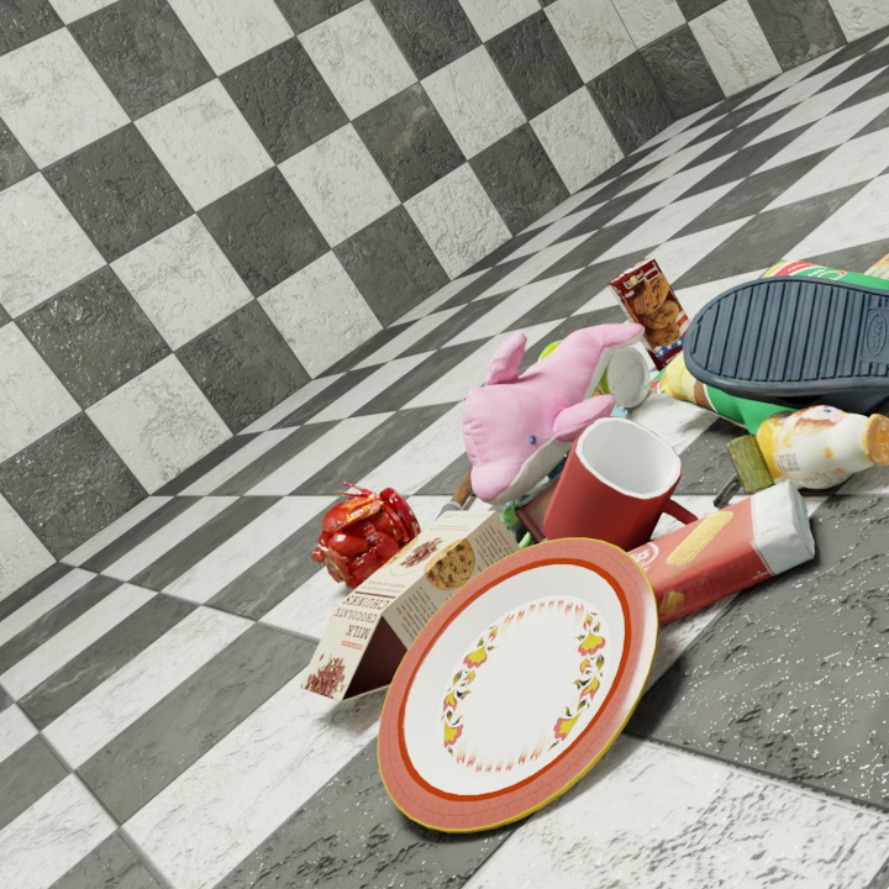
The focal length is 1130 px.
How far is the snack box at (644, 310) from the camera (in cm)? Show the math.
Opposite edges: (630, 267), (678, 353)
True span: about 10.7 cm
Span in the image = sqrt((678 - 630)^2 + (353 - 267)^2) = 98 px
Distance from the camera = focal length * true span / span in the image = 1130 * 10.7 / 98 = 123.4 cm
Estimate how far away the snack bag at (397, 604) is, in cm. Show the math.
Opposite edges: (492, 511), (315, 694)
True span: about 22.5 cm
Span in the image = sqrt((492 - 315)^2 + (694 - 511)^2) = 255 px
Distance from the camera = focal length * true span / span in the image = 1130 * 22.5 / 255 = 99.7 cm
